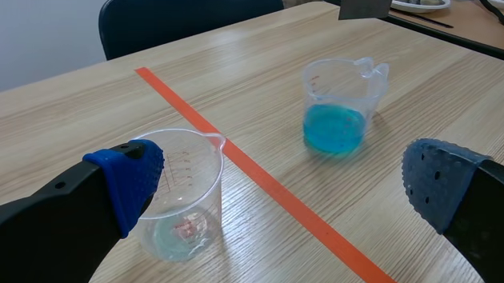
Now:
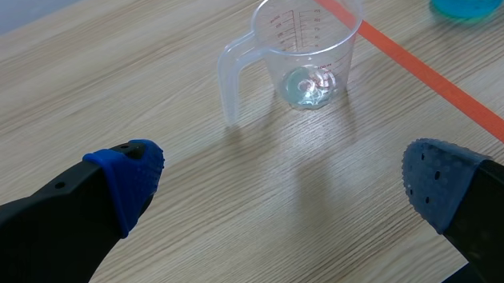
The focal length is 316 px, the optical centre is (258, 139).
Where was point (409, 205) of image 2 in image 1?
out of view
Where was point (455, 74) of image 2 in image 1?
[329, 213]
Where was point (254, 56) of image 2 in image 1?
hidden
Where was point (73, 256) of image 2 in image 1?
on the gripper
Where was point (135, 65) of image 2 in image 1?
out of view
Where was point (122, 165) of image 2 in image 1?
on the gripper
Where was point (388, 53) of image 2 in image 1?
[266, 189]
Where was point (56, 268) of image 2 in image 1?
on the gripper
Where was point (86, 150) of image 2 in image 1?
out of view
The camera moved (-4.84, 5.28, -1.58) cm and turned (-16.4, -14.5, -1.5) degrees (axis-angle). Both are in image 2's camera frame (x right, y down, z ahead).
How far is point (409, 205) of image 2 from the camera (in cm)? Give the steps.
Same point in image 1: out of view, so can't triangulate
Depth by eye: about 24.9 cm
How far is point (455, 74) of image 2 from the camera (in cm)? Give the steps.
Same point in image 1: (329, 213)
Lens distortion: small
With the camera's turn undone = (329, 213) rotated by (16.4, 14.5, 1.5) degrees = (416, 126)
Disparity in y = 126 - 74 = 52 px
Pixels from centre = 126 - 139 = -13 px
Depth = (focal length * move down - pixels from centre * move ahead) / disparity = (316 * 5.28 - (-13) * (-1.58)) / 52 = (1668.48 - 20.54) / 52 = 1647.94 / 52 = 31.7 cm
